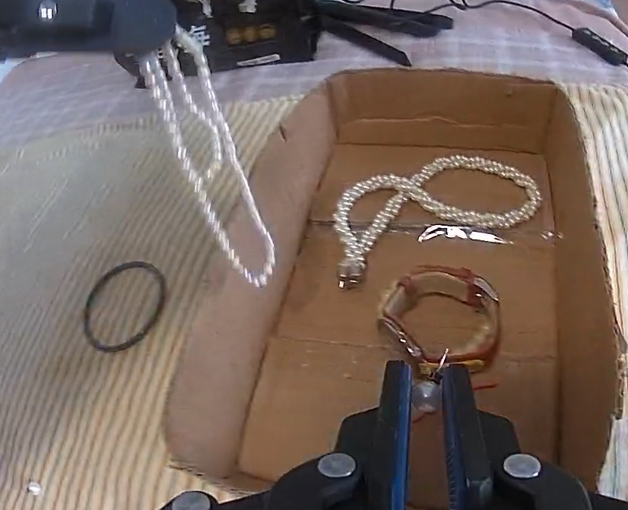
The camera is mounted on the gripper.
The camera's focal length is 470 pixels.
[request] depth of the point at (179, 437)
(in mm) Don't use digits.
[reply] one hundred eighty-one millimetres
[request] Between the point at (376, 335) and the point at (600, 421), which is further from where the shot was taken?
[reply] the point at (376, 335)
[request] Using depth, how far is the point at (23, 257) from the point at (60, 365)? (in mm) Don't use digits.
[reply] one hundred forty millimetres
